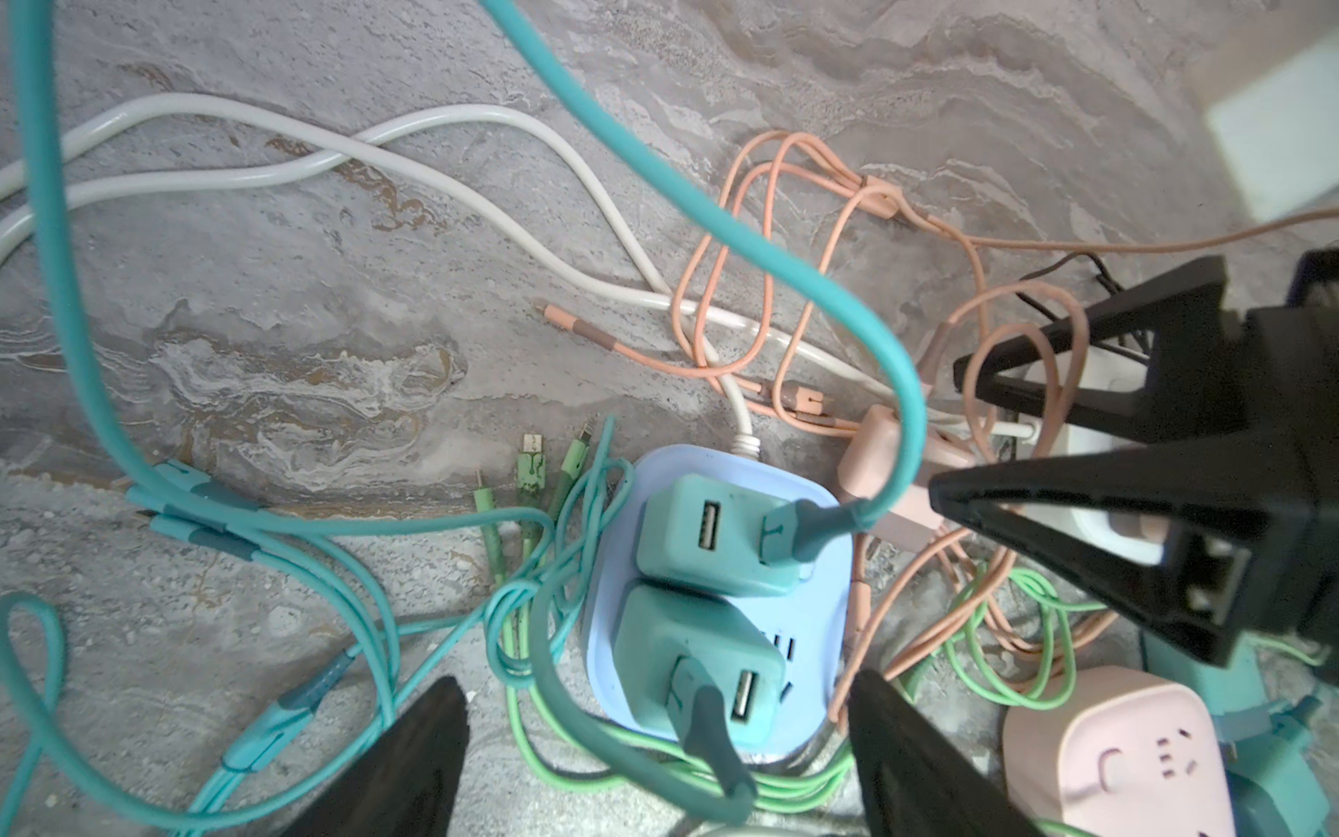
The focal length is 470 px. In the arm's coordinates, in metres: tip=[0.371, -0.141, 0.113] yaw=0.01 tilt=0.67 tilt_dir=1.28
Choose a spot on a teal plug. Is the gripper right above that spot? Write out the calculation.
Teal plug: at (676, 626)
Spot straight below the gripper: (621, 642)
Offset right in the image ≈ 0.013 m
Offset up in the image ≈ 0.006 m
Image right, in the arm's axes = (cos(yaw), sin(yaw)) = (cos(0.01), sin(0.01)) = (1.000, 0.010)
Image up, in the arm's axes = (-sin(yaw), cos(yaw)) = (-0.010, 1.000)
Move = offset right × image right + offset up × image up = 0.013 × (1.000, 0.010) + 0.006 × (-0.010, 1.000) = (0.013, 0.006) m
Goal = tip + move = (0.371, -0.141) + (0.013, 0.006) = (0.384, -0.135) m
Length of the move = √(0.013² + 0.006²) = 0.014 m
Lined up (within 0.02 m)? 0.014 < 0.02, so yes
